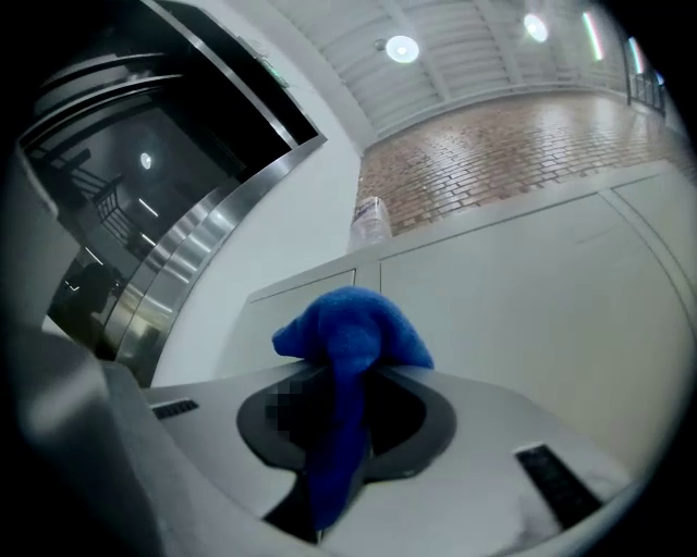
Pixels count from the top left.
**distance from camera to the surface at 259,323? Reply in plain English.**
I'd say 23.4cm.

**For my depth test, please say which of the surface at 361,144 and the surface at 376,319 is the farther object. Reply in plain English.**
The surface at 361,144, I'd say.

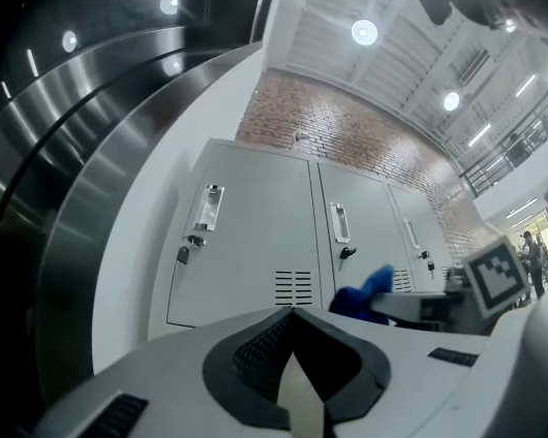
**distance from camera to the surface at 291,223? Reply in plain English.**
I'd say 31.8cm.

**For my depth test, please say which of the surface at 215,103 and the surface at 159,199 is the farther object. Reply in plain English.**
The surface at 215,103, I'd say.

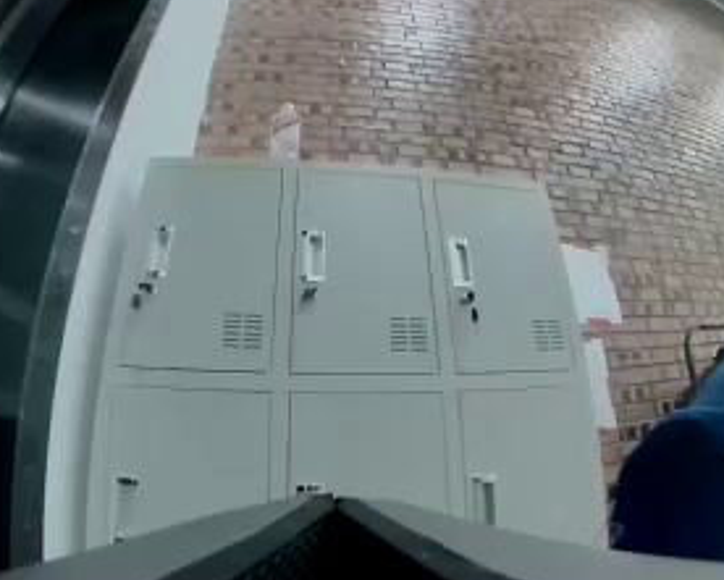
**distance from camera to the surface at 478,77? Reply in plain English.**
I'd say 161.1cm.

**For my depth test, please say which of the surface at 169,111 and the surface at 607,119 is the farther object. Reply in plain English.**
The surface at 607,119, I'd say.

